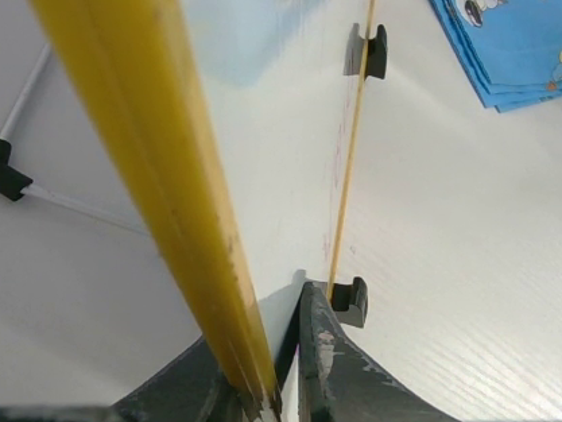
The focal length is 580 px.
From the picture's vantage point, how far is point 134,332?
0.745ft

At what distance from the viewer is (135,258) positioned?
0.784 feet

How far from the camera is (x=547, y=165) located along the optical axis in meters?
0.437

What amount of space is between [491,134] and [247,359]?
0.368 m

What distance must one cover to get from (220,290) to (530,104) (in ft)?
1.466

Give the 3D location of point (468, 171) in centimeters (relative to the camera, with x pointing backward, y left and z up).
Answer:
(-38.1, -12.2, 2.5)

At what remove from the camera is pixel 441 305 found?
32.1cm

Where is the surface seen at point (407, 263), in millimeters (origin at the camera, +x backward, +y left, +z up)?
(-320, -70, -29)

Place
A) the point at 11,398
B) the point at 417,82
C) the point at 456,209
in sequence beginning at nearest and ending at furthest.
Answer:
the point at 11,398, the point at 456,209, the point at 417,82

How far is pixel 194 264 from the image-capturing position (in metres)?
0.066

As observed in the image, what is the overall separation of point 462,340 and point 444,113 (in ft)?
0.506

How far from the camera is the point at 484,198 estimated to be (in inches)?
14.95

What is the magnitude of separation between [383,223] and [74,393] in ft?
0.602

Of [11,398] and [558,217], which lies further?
[558,217]

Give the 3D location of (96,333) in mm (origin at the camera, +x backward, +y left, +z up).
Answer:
(-219, 70, -47)

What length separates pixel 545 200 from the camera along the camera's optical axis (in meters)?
0.417

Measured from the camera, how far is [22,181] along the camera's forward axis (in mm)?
223

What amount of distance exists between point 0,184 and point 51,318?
55 millimetres

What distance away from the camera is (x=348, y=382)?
86mm

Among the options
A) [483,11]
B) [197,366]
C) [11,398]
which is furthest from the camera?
[483,11]

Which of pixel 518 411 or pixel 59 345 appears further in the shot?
pixel 518 411

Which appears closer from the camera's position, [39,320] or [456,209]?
[39,320]
